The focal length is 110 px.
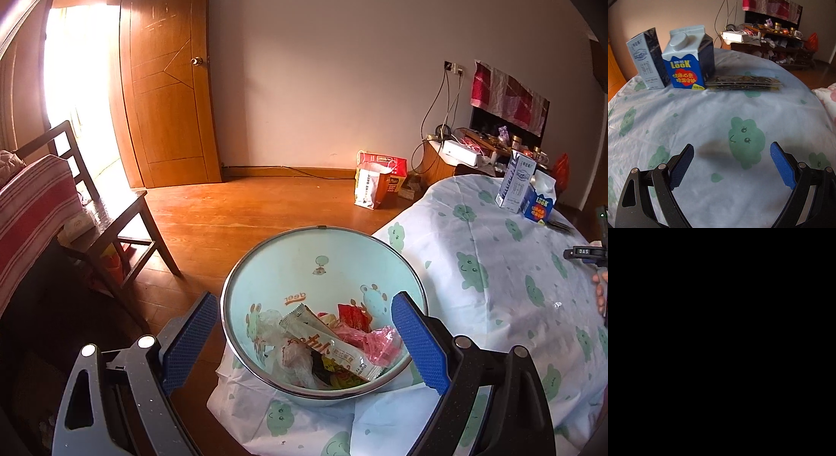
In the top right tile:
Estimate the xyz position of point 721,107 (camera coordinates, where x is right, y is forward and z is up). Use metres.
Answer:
(-0.001, 0.162, 0.010)

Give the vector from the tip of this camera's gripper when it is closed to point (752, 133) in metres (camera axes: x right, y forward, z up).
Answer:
(0.027, 0.003, 0.013)

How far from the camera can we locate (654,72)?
0.17 meters

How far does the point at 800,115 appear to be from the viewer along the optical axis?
135mm

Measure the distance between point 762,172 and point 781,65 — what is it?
5.183ft

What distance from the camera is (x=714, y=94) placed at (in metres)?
0.18

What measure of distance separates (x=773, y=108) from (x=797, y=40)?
165.3 cm

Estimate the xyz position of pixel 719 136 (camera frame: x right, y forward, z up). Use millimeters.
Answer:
(-3, 134, -29)

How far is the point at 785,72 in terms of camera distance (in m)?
0.20

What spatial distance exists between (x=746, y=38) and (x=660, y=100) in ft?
3.56

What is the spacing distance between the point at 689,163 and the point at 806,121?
0.17 meters

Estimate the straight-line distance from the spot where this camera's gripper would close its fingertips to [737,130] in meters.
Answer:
0.02

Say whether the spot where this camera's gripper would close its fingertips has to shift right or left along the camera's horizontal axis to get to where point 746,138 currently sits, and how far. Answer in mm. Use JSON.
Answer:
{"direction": "right", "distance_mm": 18}

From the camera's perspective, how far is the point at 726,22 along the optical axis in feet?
3.42

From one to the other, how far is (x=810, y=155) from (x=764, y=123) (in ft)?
0.27

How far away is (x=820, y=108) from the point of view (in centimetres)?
13.7

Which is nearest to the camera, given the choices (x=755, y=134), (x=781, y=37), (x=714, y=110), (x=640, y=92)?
(x=755, y=134)

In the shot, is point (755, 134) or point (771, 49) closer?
point (755, 134)

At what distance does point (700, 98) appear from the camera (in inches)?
6.95

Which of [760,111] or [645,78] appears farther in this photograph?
[645,78]

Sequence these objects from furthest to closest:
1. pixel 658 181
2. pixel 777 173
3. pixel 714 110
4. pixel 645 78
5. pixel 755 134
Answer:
pixel 645 78 > pixel 714 110 > pixel 755 134 > pixel 777 173 > pixel 658 181

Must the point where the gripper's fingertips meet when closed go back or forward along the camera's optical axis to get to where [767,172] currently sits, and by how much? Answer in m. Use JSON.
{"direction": "back", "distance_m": 0.027}

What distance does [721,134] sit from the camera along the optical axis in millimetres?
136

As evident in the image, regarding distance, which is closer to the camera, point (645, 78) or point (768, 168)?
point (768, 168)

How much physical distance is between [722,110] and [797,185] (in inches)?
5.19

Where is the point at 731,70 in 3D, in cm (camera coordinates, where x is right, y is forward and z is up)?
(2.0, 21.5, 9.1)

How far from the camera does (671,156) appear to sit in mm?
121
